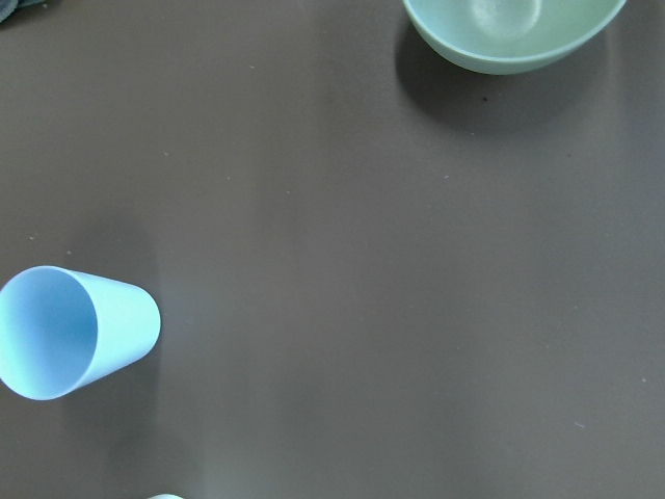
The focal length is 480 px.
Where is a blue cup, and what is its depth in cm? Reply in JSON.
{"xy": [73, 326], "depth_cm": 34.1}
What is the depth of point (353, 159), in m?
0.336
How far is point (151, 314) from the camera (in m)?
0.339
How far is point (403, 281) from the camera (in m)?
0.322
